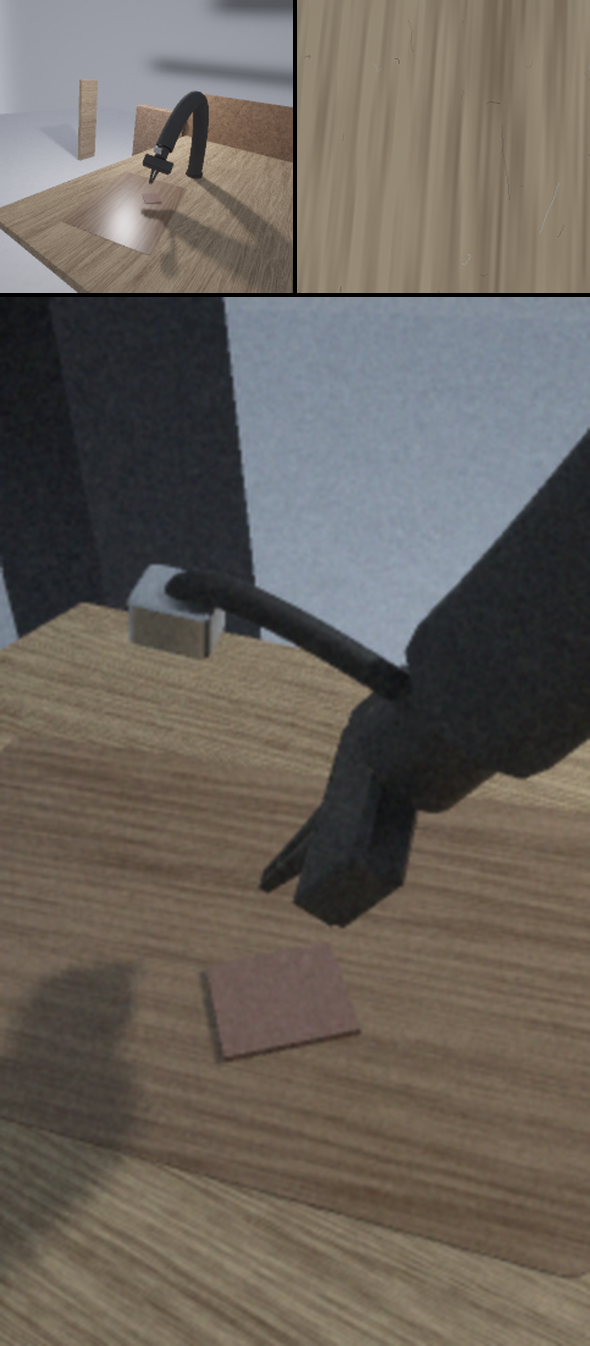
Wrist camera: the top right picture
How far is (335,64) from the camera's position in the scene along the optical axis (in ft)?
0.751

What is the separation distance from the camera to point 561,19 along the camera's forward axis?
263 mm

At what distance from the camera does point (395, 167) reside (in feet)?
0.748

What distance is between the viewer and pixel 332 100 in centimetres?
22.6

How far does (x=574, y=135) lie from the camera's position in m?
0.254

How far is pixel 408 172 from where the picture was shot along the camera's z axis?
229mm
